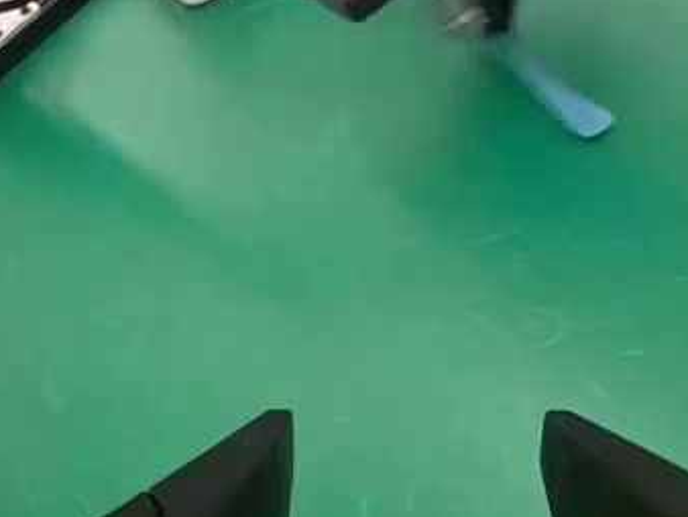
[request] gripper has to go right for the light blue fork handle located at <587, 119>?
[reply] yes
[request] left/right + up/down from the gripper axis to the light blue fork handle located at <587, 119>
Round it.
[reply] right: 10 cm, up: 4 cm
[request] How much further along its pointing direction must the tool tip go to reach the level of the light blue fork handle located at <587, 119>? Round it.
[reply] 26 cm
